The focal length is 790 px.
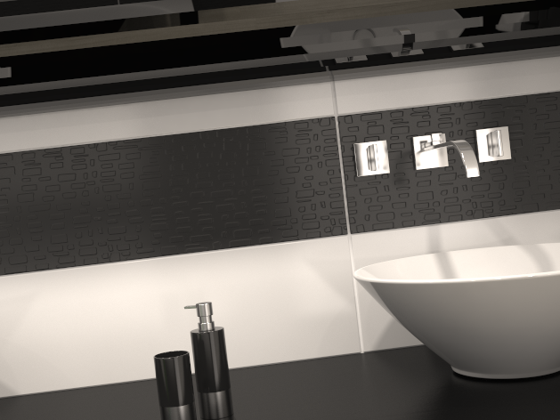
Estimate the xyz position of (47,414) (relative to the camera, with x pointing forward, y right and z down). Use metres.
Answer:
(1.56, -0.47, 0.42)

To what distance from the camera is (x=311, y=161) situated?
1851 millimetres

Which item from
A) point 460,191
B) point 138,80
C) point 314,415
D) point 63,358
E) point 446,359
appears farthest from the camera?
point 460,191

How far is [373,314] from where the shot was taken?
1.87 meters

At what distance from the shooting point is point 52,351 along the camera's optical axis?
1771 mm

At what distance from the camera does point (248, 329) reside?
1.83 meters

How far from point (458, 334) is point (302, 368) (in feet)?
1.45

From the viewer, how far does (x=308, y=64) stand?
1.72 metres

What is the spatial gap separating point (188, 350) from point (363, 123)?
667 mm

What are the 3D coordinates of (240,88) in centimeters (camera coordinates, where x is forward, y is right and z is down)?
(179, -9, -27)

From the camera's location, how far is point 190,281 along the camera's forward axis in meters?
1.81

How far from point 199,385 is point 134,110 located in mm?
692

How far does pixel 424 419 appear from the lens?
1295 millimetres

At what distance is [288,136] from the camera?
185 cm

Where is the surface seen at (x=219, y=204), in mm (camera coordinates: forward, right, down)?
(1823, -140, -13)

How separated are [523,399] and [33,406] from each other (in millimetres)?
983

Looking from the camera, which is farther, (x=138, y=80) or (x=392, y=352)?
(x=392, y=352)

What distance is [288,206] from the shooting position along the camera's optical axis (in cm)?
184

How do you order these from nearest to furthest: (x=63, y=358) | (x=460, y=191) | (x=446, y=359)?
(x=446, y=359), (x=63, y=358), (x=460, y=191)

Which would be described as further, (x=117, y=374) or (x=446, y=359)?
(x=117, y=374)

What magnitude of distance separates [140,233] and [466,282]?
79 centimetres

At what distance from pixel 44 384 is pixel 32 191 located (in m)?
0.45
